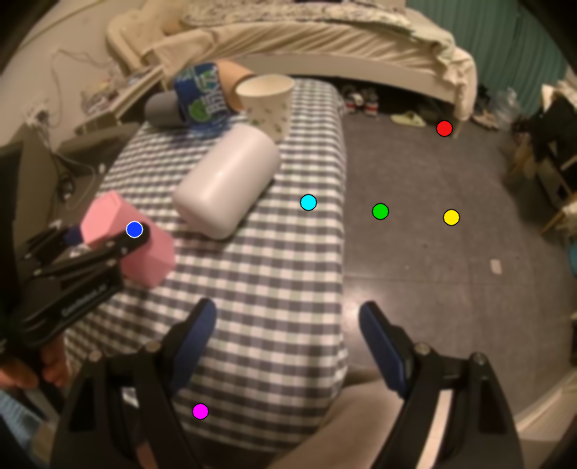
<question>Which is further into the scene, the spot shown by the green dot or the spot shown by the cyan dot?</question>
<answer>spot shown by the green dot</answer>
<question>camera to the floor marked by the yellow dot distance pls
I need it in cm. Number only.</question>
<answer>80.0</answer>
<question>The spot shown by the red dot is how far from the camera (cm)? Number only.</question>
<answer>110.1</answer>
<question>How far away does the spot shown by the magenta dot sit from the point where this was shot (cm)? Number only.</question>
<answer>14.8</answer>
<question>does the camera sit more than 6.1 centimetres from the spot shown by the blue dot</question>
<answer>yes</answer>
